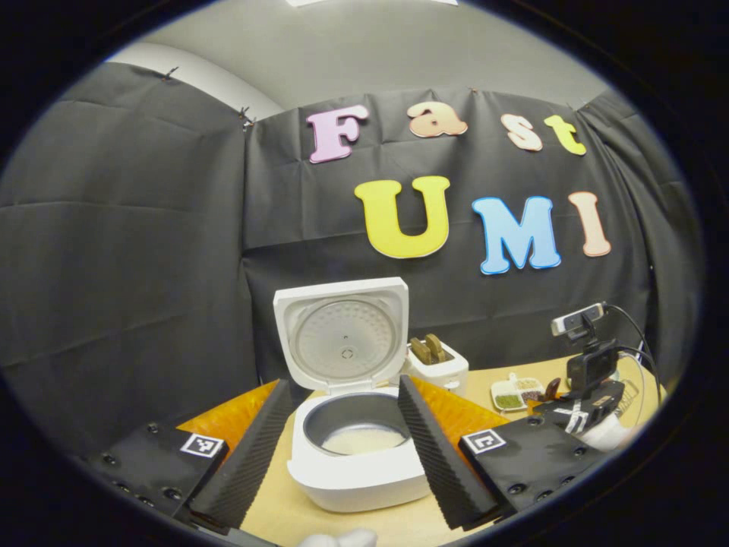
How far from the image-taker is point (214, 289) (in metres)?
0.800

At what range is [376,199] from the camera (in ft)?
2.894

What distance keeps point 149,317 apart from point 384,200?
947 mm

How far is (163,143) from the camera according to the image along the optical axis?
0.534 meters

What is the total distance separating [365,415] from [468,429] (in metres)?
0.527

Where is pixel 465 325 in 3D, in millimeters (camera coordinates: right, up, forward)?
(398, -226, 865)

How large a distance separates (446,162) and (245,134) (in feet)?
3.360

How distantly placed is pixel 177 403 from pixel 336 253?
0.888m

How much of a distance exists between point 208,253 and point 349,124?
88.6 cm

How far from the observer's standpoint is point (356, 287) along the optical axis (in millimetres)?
436

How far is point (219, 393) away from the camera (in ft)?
2.318

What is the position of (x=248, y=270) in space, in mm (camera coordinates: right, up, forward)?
(-512, 18, 987)

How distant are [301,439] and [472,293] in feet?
2.559

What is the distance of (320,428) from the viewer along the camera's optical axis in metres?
0.421

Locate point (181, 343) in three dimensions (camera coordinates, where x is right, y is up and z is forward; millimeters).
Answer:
(-614, -274, 614)

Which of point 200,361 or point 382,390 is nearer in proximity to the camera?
point 382,390

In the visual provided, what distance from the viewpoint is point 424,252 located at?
872mm

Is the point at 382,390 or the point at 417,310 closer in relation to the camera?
the point at 382,390

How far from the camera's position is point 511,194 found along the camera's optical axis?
797mm

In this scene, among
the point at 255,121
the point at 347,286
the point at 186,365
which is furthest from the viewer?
the point at 255,121

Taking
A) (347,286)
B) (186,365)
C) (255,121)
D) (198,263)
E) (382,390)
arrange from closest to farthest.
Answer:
1. (347,286)
2. (382,390)
3. (186,365)
4. (198,263)
5. (255,121)

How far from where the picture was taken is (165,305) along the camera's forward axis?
1.919 ft

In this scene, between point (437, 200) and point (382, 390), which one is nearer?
point (382, 390)
